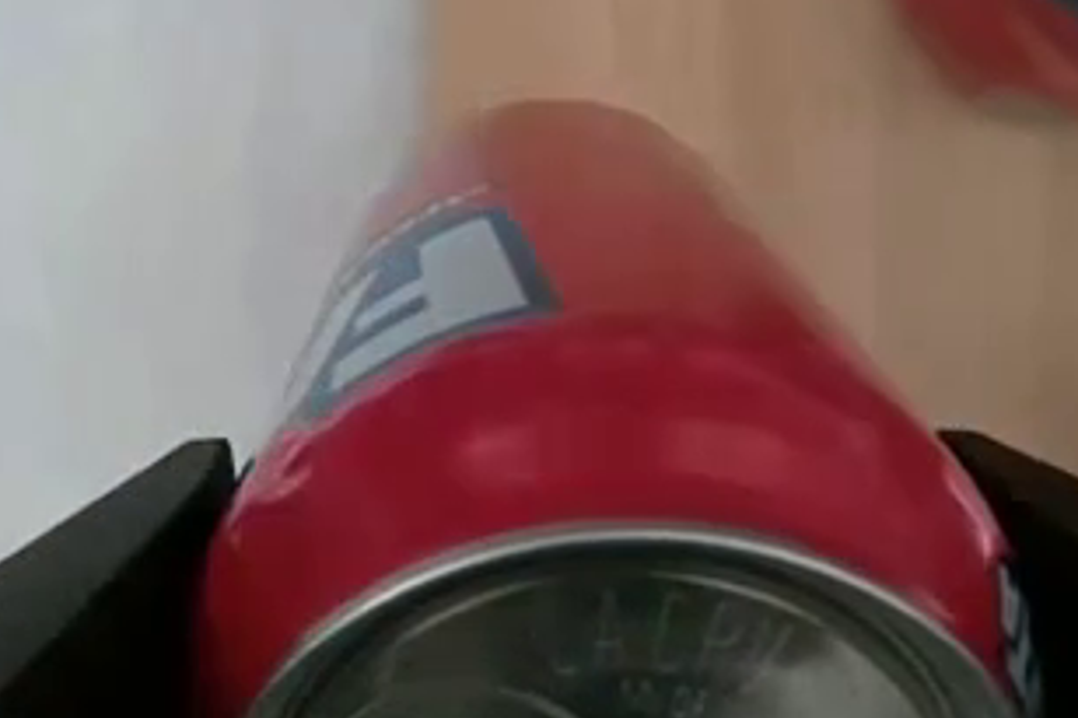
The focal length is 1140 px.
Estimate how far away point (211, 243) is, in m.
0.27
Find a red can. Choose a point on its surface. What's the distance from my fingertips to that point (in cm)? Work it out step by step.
Where the fingertips would meet: at (580, 515), depth ≈ 10.9 cm
Red can: at (621, 569), depth ≈ 7.1 cm
Forward = object depth - fingertip depth = 7.1 - 10.9 = -3.8 cm
Right of the fingertips ≈ -0.1 cm
Down from the fingertips ≈ -0.3 cm
Distance = √(forward² + right² + down²) = √((-3.8)² + (-0.1)² + (-0.3)²) = 3.8 cm
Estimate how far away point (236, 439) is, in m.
0.27
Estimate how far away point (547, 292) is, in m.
0.09
